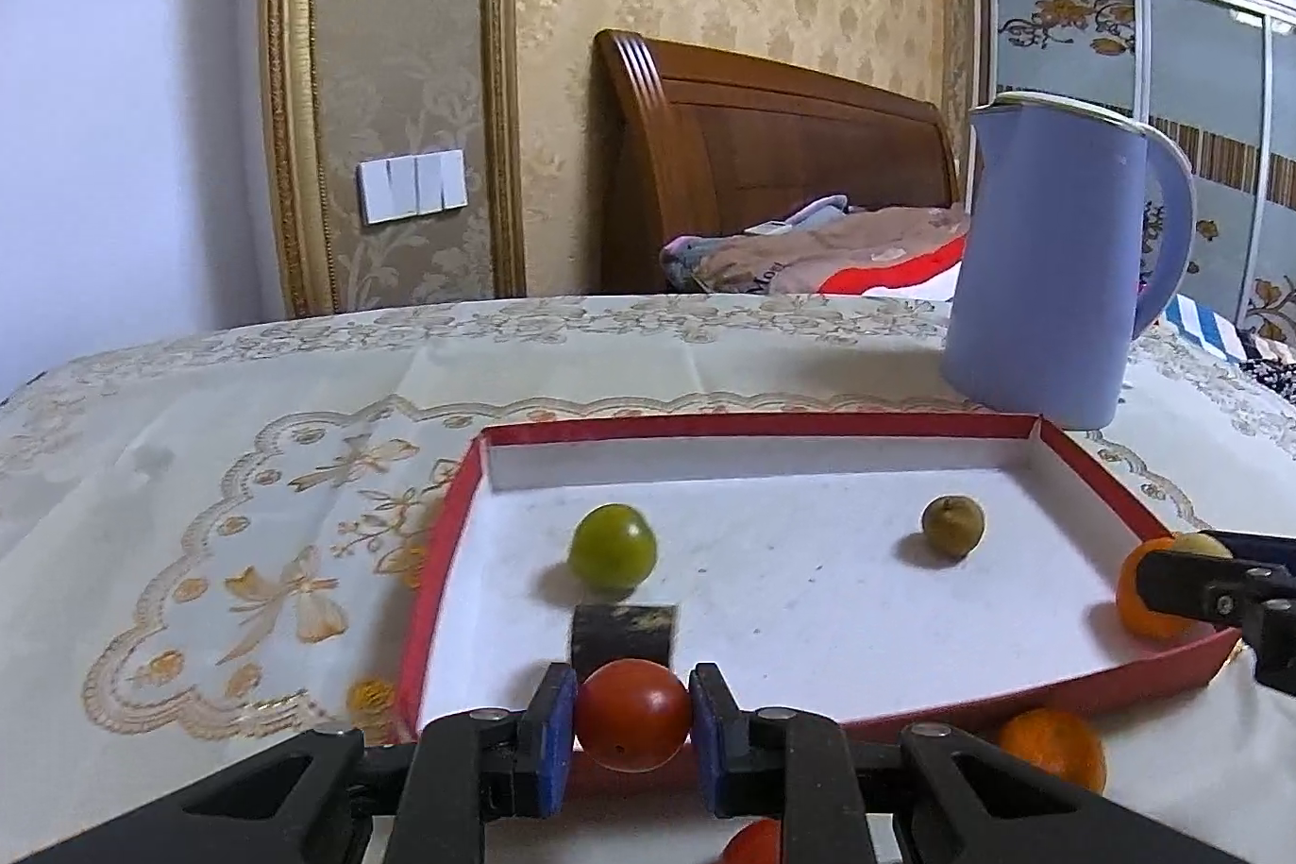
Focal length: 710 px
> Which side of the image has the small brownish fruit at pixel (952, 526) in it, left or right?
right
> Drag the small brownish fruit at pixel (952, 526) horizontally toward the nearest side edge of the frame. Which of its sides is at the front, right or left?
right
